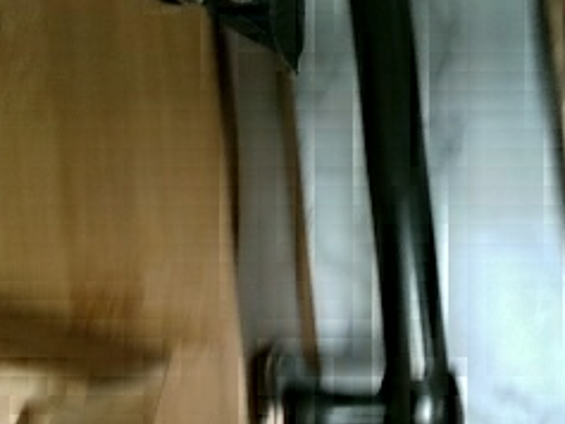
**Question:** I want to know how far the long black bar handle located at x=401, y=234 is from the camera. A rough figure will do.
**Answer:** 24 centimetres

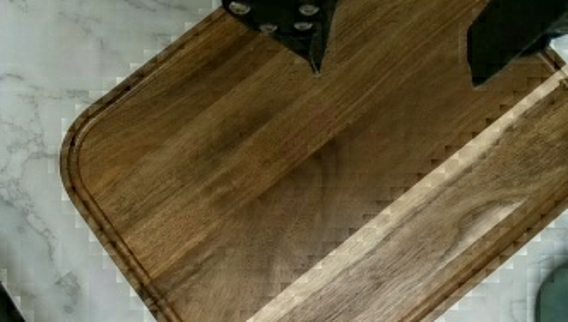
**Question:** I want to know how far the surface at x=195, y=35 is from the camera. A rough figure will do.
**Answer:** 47 centimetres

